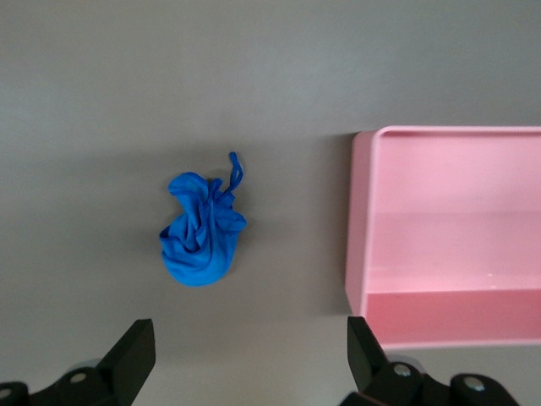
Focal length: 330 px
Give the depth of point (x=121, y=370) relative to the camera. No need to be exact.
0.12 m.
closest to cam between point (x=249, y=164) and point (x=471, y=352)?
Point (x=249, y=164).
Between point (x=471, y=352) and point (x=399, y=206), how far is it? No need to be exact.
0.27 m.
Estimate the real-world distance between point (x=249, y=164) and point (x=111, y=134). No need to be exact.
0.17 m.
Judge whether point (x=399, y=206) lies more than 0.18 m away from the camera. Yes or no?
Yes.
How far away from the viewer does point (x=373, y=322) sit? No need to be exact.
0.40 m.
